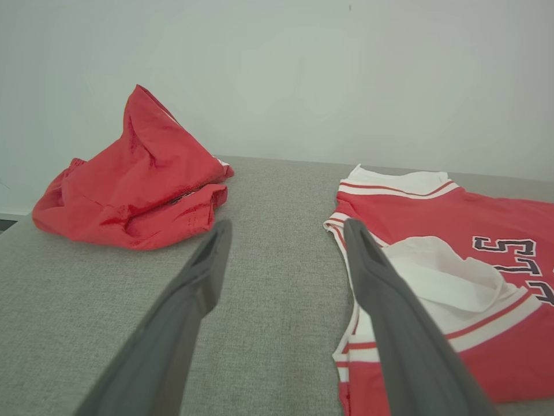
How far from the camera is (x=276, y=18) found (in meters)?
0.543

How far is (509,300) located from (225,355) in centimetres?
21.6

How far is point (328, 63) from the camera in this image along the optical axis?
0.571 metres

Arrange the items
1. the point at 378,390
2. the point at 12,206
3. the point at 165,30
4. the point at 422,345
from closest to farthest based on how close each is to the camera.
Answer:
the point at 422,345, the point at 378,390, the point at 165,30, the point at 12,206

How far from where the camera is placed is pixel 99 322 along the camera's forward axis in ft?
0.678

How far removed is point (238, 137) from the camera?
65.7 cm

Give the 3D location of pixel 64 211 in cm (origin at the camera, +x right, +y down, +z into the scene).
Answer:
(-20.6, 0.4, 27.0)

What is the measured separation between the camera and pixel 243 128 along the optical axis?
64.6cm

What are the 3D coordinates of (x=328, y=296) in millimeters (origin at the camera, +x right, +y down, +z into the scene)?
(43, 74, 228)

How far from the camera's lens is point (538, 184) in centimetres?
45.0

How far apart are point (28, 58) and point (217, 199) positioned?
0.639 metres

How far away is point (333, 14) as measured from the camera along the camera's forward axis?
0.533m

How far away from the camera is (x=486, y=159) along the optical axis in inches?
25.10

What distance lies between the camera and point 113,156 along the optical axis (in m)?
0.338

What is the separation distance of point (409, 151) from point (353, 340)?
575 millimetres

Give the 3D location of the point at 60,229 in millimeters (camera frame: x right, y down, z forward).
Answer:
(-204, 20, 263)

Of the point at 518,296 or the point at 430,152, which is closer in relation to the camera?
the point at 518,296

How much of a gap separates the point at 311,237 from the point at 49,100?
2.352 feet

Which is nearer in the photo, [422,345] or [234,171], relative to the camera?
[422,345]

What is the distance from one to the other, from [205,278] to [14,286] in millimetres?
260

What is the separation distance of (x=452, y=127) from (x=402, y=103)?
0.131 metres

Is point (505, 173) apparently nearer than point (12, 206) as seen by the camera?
Yes

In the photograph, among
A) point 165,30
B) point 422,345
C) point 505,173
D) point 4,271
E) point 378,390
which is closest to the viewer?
point 422,345
